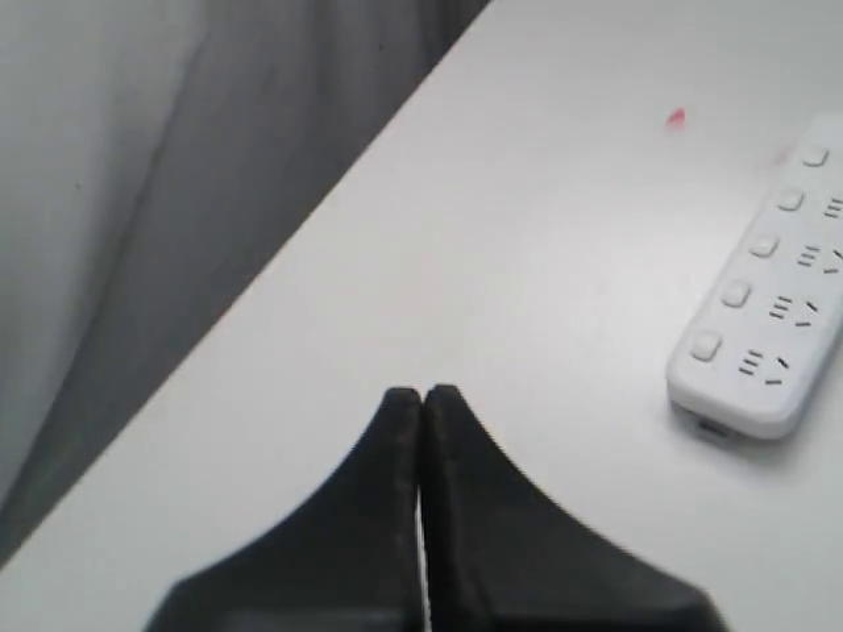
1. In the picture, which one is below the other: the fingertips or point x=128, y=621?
In the picture, point x=128, y=621 is below the fingertips.
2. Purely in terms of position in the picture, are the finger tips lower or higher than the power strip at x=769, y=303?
In the picture, the finger tips appear lower than the power strip at x=769, y=303.
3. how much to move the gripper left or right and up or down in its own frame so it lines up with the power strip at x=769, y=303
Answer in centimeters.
Move 21.2 centimeters to the right and 7.7 centimeters down.
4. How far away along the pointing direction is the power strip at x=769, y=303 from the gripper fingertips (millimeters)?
The power strip at x=769, y=303 is 269 millimeters ahead.
